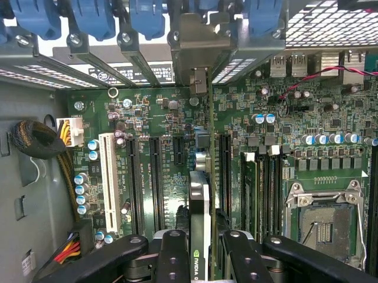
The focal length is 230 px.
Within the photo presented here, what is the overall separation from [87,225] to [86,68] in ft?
0.455

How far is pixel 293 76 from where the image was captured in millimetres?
191

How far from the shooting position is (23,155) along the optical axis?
0.153m

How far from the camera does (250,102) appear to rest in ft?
0.676

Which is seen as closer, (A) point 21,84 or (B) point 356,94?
(A) point 21,84

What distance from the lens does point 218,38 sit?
3.59 inches

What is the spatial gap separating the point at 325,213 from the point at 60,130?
245mm

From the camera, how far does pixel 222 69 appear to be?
13.3cm

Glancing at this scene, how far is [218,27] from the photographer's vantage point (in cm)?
9.0

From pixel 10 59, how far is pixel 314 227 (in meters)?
0.258

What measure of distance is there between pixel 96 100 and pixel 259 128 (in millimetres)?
145

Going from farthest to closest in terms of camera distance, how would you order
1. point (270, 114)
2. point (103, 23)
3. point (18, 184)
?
point (270, 114)
point (18, 184)
point (103, 23)

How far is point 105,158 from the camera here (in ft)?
0.645

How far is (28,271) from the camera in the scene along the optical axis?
155 millimetres

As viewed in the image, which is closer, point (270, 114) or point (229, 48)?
point (229, 48)

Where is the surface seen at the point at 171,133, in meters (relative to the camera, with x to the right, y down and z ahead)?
(-0.015, -0.009, 0.207)

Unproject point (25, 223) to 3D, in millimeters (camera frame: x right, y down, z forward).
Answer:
(-109, 53, 155)
